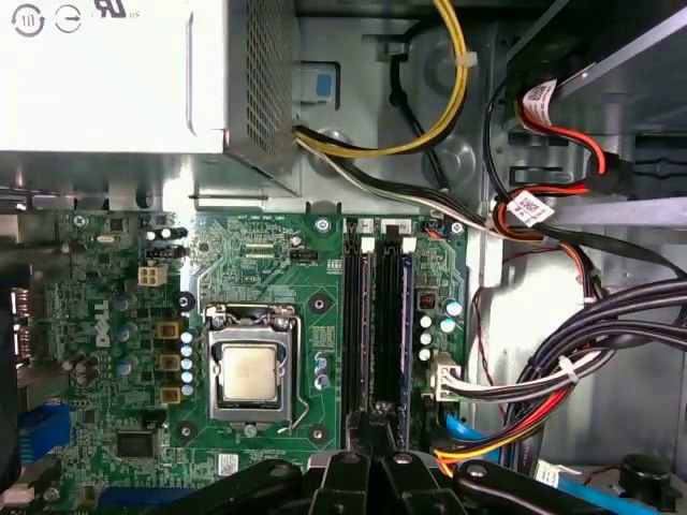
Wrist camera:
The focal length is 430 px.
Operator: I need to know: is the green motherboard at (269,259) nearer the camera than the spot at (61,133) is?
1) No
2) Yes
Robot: 1
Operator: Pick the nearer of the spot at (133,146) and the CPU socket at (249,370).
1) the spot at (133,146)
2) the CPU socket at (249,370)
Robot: 1
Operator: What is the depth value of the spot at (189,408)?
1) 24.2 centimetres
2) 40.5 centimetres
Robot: 1
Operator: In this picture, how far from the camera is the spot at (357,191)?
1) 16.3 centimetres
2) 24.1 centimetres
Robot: 2
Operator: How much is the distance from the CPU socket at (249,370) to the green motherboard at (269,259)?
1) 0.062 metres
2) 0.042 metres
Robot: 1
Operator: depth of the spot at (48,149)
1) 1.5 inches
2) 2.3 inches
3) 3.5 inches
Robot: 3
